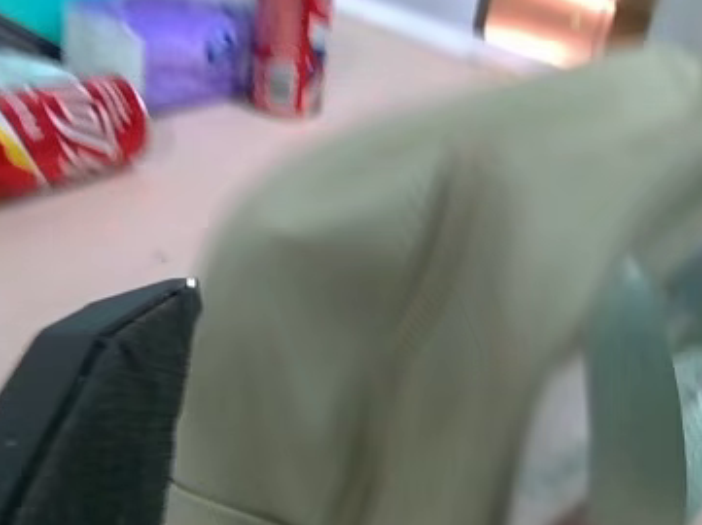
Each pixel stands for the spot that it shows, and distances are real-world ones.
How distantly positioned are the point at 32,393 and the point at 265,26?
0.488 metres

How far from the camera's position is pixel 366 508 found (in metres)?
0.144

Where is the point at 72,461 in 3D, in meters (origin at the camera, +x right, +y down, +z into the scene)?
(-0.024, 0.017, 0.068)

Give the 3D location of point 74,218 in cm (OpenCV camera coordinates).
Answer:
(-14.4, -2.3, 40.8)

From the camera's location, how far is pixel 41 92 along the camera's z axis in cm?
40.8

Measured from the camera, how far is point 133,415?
82mm

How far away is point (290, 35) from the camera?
0.524m

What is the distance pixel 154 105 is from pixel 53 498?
481mm

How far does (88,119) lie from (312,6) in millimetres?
182

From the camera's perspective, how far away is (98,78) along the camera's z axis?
432mm

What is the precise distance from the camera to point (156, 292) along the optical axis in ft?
0.326

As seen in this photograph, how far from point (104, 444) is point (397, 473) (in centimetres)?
7.4

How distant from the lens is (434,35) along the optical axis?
2.687 ft

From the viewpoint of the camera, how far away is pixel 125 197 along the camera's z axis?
0.434 m

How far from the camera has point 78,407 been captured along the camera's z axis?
0.070 metres

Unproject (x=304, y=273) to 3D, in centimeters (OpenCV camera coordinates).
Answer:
(-0.8, 0.2, 12.9)
